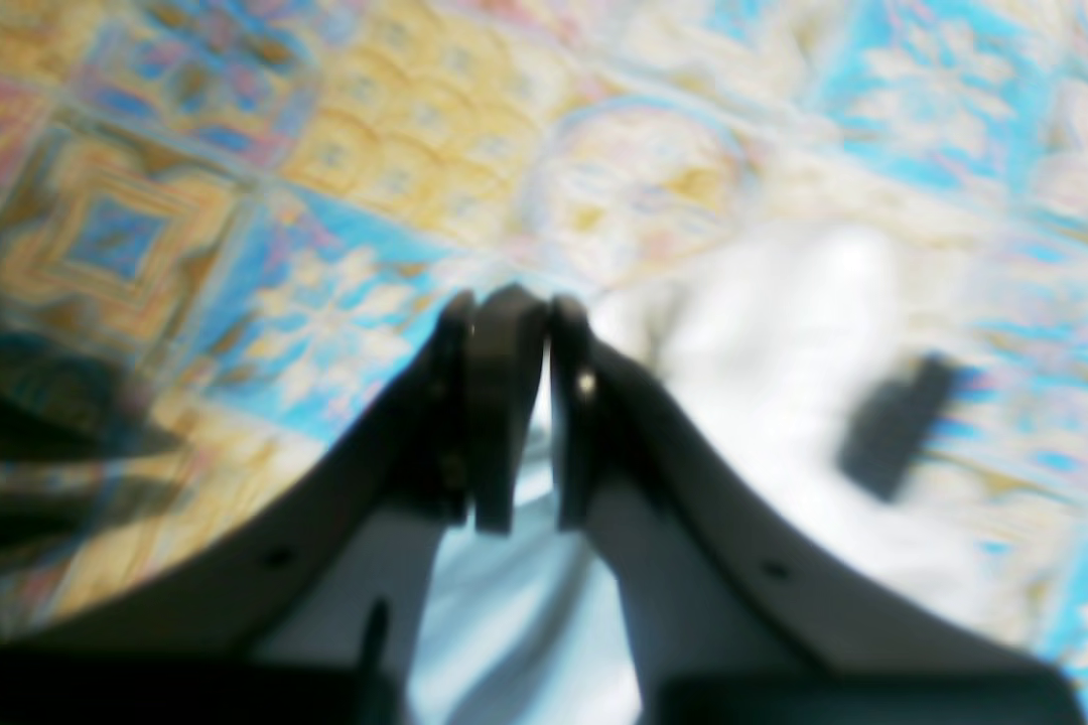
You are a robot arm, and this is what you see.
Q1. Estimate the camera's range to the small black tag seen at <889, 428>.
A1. Close to 21.6 centimeters.

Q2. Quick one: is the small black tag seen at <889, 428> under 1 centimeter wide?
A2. No

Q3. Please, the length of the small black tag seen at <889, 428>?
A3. Around 6.0 centimeters long.

